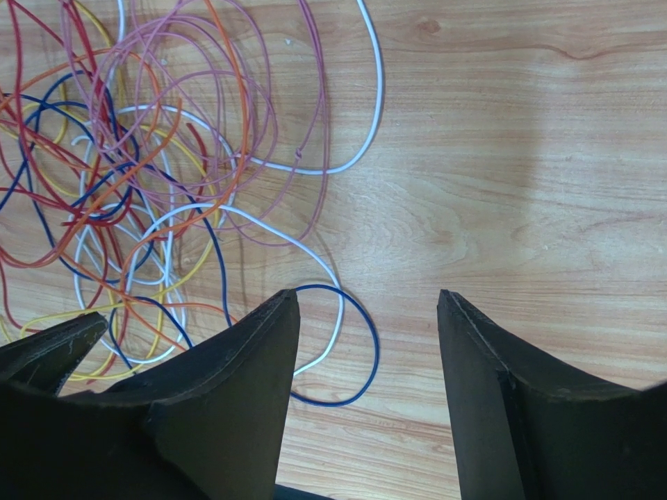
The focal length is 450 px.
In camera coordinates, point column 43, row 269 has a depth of 12.1 in.
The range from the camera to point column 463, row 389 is 4.0 in.
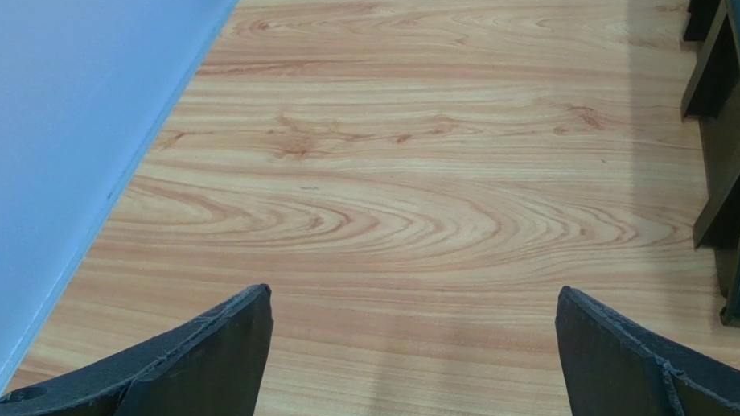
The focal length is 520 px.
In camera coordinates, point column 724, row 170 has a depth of 9.6 in.
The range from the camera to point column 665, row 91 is 12.2 in.
